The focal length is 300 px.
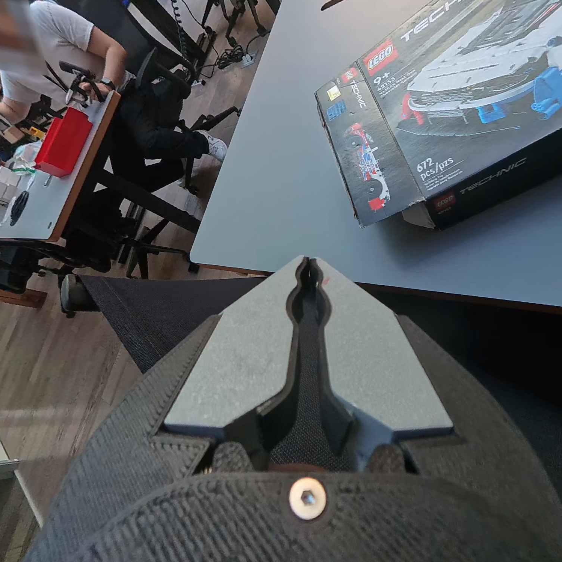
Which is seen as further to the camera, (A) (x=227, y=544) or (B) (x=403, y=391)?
(B) (x=403, y=391)

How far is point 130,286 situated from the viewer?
1.149ft

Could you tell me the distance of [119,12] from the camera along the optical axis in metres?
1.696

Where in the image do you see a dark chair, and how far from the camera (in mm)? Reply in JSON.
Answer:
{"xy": [147, 249], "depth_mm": 2105}

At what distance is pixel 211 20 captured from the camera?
3.185 m

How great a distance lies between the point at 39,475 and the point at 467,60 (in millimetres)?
3390

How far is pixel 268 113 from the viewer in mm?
646

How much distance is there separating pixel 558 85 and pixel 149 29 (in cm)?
447.6

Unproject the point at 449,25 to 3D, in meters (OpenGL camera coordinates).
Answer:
(0.199, 0.295, -0.339)

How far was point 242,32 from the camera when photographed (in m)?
2.690

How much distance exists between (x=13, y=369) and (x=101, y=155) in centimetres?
321.5

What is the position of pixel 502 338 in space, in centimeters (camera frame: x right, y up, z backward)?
(27.5, -7.2, -34.3)

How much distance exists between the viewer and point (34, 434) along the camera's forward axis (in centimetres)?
273.4

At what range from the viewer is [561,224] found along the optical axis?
0.874 ft

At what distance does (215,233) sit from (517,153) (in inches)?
19.85

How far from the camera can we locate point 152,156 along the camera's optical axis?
178.4 centimetres

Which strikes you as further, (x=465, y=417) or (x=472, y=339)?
(x=472, y=339)
